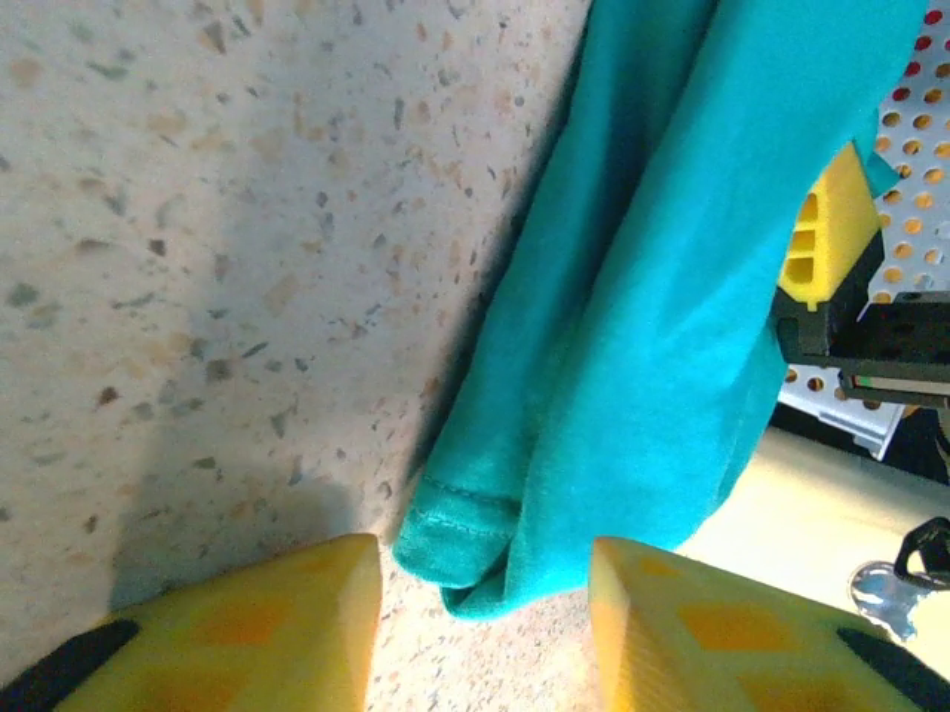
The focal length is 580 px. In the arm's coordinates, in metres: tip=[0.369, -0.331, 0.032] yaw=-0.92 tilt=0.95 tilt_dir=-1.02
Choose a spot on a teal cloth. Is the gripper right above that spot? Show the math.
Teal cloth: pixel (615, 401)
Spot straight below the gripper: (406, 520)
Error right in the image ≈ 0.039 m
Error up in the image ≈ 0.012 m
Image right, in the arm's axes = (cos(yaw), sin(yaw)) = (cos(-0.92), sin(-0.92)) = (0.606, -0.796)
Image up, in the arm's axes = (-sin(yaw), cos(yaw)) = (0.796, 0.606)
Move = error right × image right + error up × image up = 0.039 × (0.606, -0.796) + 0.012 × (0.796, 0.606) = (0.033, -0.024) m
Goal = tip + move = (0.369, -0.331) + (0.033, -0.024) = (0.402, -0.355) m
Distance to move = √(0.033² + (-0.024)²) = 0.041 m
Lined up (within 0.02 m)? 0.041 ≥ 0.02, so no
